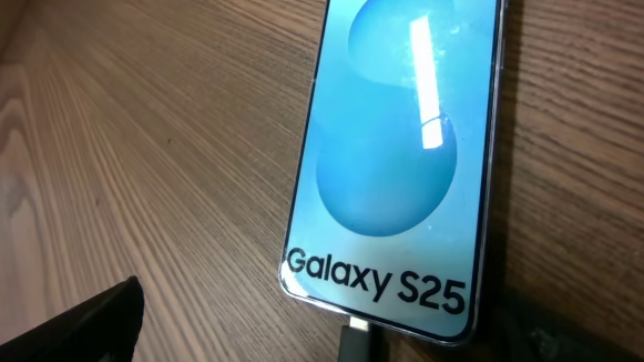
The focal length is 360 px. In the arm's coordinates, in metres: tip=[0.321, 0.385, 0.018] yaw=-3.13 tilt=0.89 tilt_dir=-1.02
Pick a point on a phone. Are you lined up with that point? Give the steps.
Phone: pixel (384, 249)
Going straight down, the gripper lands at: (354, 297)
Offset right in the picture ≈ 0.010 m
Offset up in the picture ≈ 0.015 m
Picture right, in the arm's axes = (cos(yaw), sin(yaw)) = (cos(-3.13), sin(-3.13)) = (-1.000, -0.012)
Picture up, in the arm's axes = (-sin(yaw), cos(yaw)) = (0.012, -1.000)
Move = offset right × picture right + offset up × picture up = 0.010 × (-1.000, -0.012) + 0.015 × (0.012, -1.000) = (-0.010, -0.015) m
Goal = tip + move = (0.321, 0.385) + (-0.010, -0.015) = (0.311, 0.370) m
Length of the move = √((-0.010)² + (-0.015)²) = 0.018 m
Lined up (within 0.02 m)? 0.018 < 0.02, so yes
